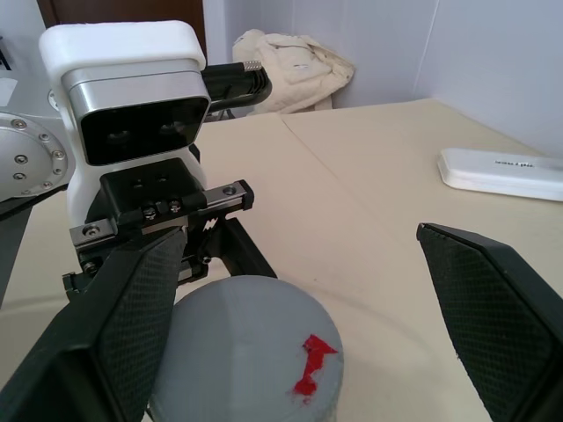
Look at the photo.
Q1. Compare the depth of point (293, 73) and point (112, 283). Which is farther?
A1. Point (293, 73).

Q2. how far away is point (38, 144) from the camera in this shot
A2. Depth: 6.8 inches.

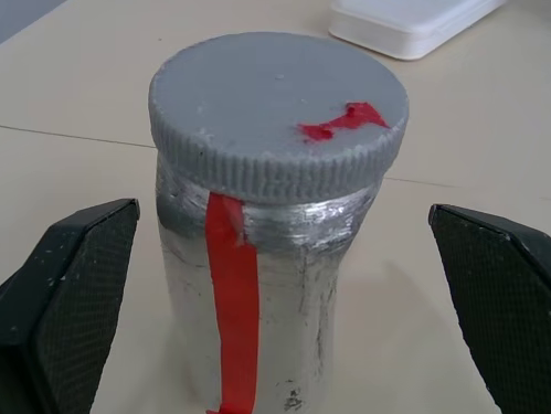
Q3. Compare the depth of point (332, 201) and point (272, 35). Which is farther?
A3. Point (272, 35).

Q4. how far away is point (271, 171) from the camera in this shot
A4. Depth: 2.5 inches.

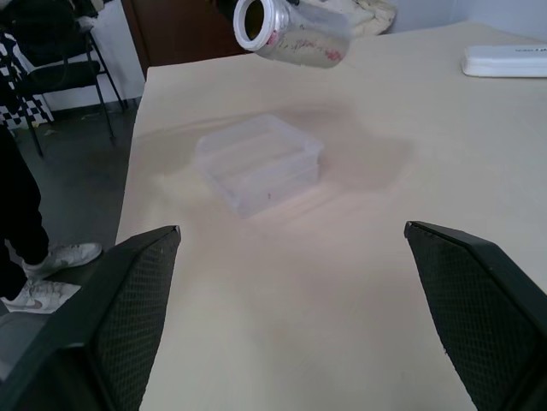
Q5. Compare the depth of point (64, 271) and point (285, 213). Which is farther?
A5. Point (64, 271).

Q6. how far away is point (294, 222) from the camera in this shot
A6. Depth: 11.8 inches.

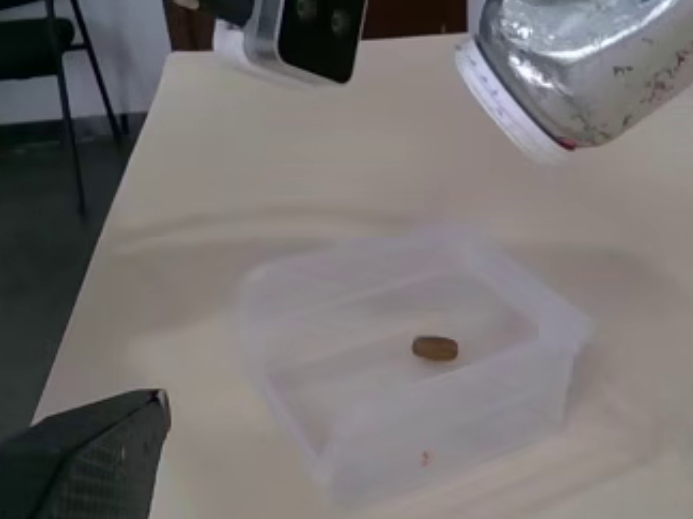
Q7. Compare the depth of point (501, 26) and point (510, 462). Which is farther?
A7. Point (510, 462).

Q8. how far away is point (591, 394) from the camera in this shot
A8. Depth: 12.0 inches.

